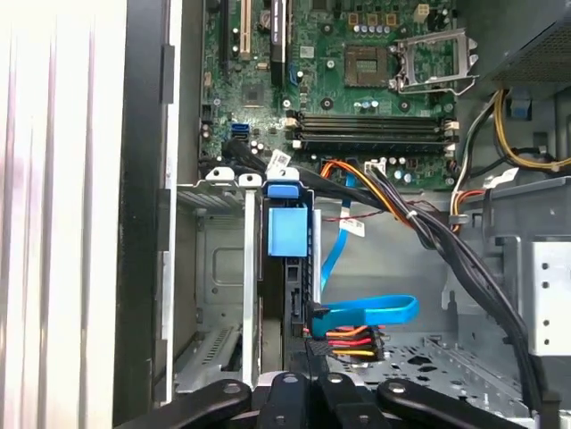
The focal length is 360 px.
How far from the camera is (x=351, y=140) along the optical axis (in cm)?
33.0

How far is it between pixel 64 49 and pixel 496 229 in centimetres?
44.0

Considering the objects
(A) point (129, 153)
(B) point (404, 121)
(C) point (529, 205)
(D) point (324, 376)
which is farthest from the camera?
(B) point (404, 121)

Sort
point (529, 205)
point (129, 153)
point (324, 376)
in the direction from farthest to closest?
1. point (529, 205)
2. point (129, 153)
3. point (324, 376)

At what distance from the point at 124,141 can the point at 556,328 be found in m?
0.25

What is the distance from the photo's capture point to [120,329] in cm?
17.2

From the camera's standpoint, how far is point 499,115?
0.32 m

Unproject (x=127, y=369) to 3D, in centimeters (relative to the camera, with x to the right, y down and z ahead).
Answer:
(-7.6, 7.3, 17.1)

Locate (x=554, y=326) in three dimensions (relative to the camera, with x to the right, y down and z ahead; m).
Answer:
(0.145, 0.057, 0.188)

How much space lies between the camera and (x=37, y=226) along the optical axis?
0.35 m

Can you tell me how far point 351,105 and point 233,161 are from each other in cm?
13.1

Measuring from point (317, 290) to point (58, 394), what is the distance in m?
0.30

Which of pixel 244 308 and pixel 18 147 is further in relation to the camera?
pixel 18 147

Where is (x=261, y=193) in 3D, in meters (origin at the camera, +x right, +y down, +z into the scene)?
(-0.012, -0.015, 0.200)

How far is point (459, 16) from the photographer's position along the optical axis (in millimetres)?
345

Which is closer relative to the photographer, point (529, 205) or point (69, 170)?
point (529, 205)

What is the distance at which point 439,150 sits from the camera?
328 mm

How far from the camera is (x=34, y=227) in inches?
13.65

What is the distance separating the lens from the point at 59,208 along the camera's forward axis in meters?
0.35

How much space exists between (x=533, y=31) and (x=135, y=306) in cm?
31.4

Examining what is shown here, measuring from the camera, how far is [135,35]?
0.584ft

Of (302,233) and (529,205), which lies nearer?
(302,233)

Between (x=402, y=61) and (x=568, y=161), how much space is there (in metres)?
0.17
